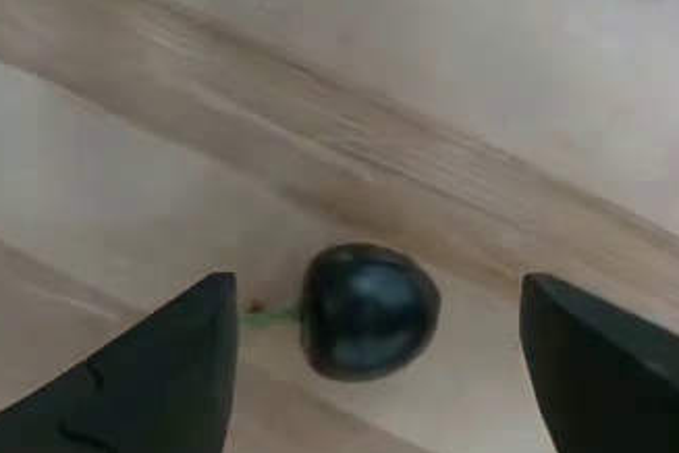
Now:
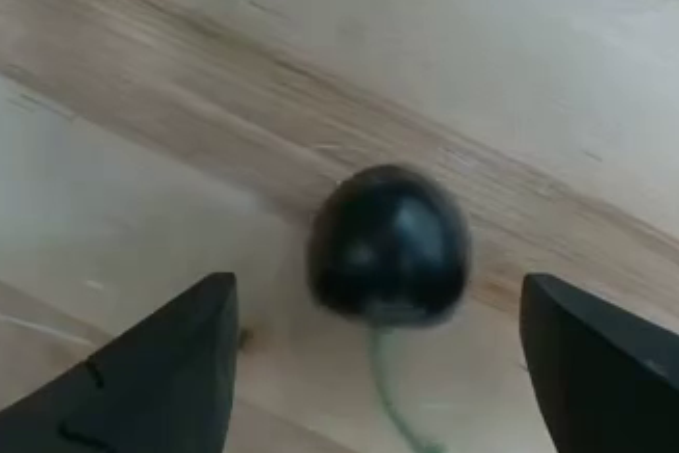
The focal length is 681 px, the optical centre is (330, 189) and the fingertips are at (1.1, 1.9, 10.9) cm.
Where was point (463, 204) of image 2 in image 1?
[455, 192]
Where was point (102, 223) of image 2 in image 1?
[129, 209]
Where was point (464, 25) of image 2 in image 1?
[456, 29]
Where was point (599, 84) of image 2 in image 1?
[580, 81]
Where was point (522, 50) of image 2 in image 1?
[509, 51]
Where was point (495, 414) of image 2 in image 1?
[487, 386]
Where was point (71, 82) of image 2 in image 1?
[102, 81]
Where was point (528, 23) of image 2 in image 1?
[516, 26]
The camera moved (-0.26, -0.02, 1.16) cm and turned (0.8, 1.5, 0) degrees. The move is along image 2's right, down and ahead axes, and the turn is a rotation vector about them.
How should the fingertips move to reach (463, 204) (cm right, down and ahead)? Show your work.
Match in image 1: (455, 192)
Lens distortion: small
With the camera's turn undone = (455, 192) rotated by (-0.8, -1.5, 0) degrees = (437, 201)
Disparity in x = 437 - 463 = -26 px
Pixels from centre = 437 - 330 = 107 px
Depth = (focal length * move right - pixels from centre * move ahead) / disparity = (681 * (-0.26) - 107 * 1.16) / (-26) = (-177.06 - 124.12) / (-26) = -301.18 / (-26) = 11.6 cm
Right of the camera = (x - centre x) * depth / focal length = (463 - 330) * 11.6 / 681 = 2.3 cm
Down from the camera = (y - centre y) * depth / focal length = (204 - 189) * 11.6 / 681 = 0.3 cm
Offset = (right, down, depth) - fingertips = (2.3, 0.3, 11.6) - (1.1, 1.9, 10.9) = (1.2, -1.6, 0.7) cm
Would closing now pinch that exact spot? maybe
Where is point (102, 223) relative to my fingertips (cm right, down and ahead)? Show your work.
Match in image 1: (129, 209)
Lens distortion: small
With the camera's turn undone = (129, 209) rotated by (-0.8, -1.5, 0) degrees = (109, 219)
Disparity in x = 109 - 102 = 7 px, too small to triangulate
Depth by eye ~ 11.7 cm
Right of the camera = (x - centre x) * depth / focal length = (102 - 330) * 11.7 / 681 = -3.9 cm
Down from the camera = (y - centre y) * depth / focal length = (223 - 189) * 11.7 / 681 = 0.6 cm
Offset = (right, down, depth) - fingertips = (-3.9, 0.6, 11.7) - (1.1, 1.9, 10.9) = (-5.0, -1.3, 0.8) cm
Would closing now pinch that exact spot? maybe
